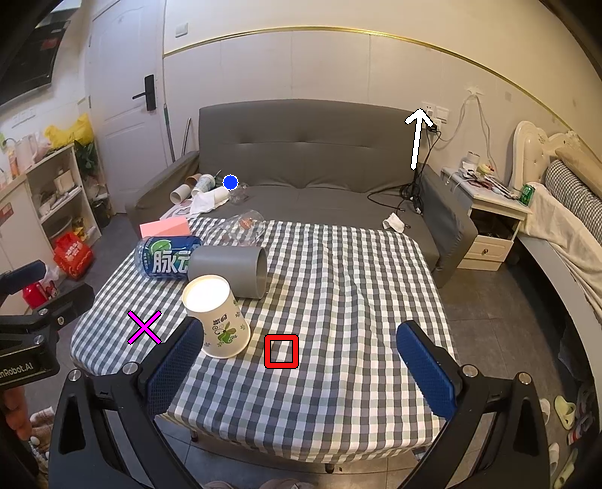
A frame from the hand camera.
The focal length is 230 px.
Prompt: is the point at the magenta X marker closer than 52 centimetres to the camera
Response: yes

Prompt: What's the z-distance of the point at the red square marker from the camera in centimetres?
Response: 26 centimetres

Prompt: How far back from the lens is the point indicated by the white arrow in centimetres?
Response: 95 centimetres

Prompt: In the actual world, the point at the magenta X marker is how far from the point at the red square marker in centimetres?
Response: 20 centimetres

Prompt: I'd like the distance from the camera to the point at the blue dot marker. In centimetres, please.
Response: 118 centimetres

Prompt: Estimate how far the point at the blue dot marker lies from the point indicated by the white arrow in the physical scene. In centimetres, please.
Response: 111 centimetres

